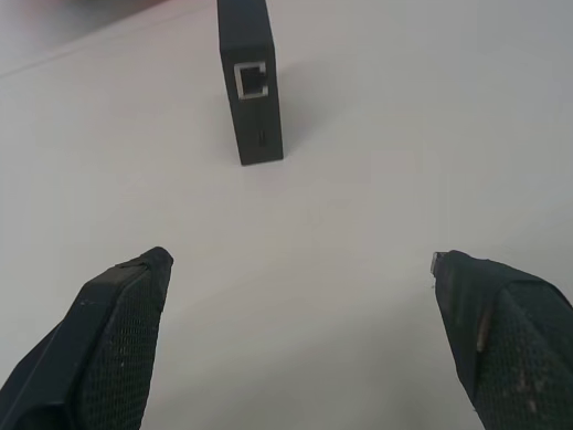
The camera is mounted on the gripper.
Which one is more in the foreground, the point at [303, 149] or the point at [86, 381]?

The point at [86, 381].

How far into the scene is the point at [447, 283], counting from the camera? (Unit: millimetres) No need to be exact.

Roughly 94 mm.

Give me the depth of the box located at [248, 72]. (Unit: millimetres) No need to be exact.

Roughly 159 mm.

